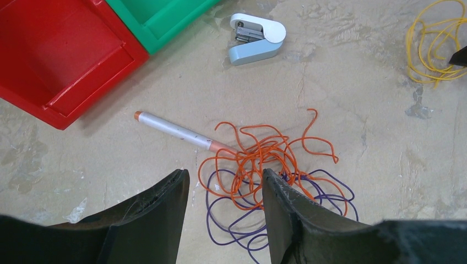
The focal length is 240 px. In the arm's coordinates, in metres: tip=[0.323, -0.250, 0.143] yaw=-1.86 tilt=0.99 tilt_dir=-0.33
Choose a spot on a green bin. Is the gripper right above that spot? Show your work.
Green bin: pixel (156, 18)
Spot straight below the gripper: (222, 173)
Offset right in the picture ≈ -0.070 m
Offset up in the picture ≈ 0.154 m
Picture right, in the arm's axes = (cos(yaw), sin(yaw)) = (cos(-1.86), sin(-1.86)) = (-0.285, -0.958)
Picture up, in the arm's axes = (-sin(yaw), cos(yaw)) = (0.958, -0.285)
Move = offset right · picture right + offset up · picture up = -0.070 · (-0.285, -0.958) + 0.154 · (0.958, -0.285) = (0.167, 0.023) m
Target = tip + move = (0.323, -0.250) + (0.167, 0.023) = (0.490, -0.227) m
Distance to move = √(0.167² + 0.023²) = 0.169 m
Lined up (within 0.02 m)? 0.169 ≥ 0.02, so no
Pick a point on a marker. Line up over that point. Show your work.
Marker: pixel (146, 118)
Spot straight below the gripper: (222, 173)
Offset right in the picture ≈ -0.086 m
Offset up in the picture ≈ 0.060 m
Picture right, in the arm's axes = (cos(yaw), sin(yaw)) = (cos(-1.86), sin(-1.86)) = (-0.285, -0.958)
Picture up, in the arm's axes = (-sin(yaw), cos(yaw)) = (0.958, -0.285)
Move = offset right · picture right + offset up · picture up = -0.086 · (-0.285, -0.958) + 0.060 · (0.958, -0.285) = (0.082, 0.065) m
Target = tip + move = (0.323, -0.250) + (0.082, 0.065) = (0.405, -0.185) m
Distance to move = √(0.082² + 0.065²) = 0.105 m
Lined up already (within 0.02 m)? 0.105 ≥ 0.02, so no
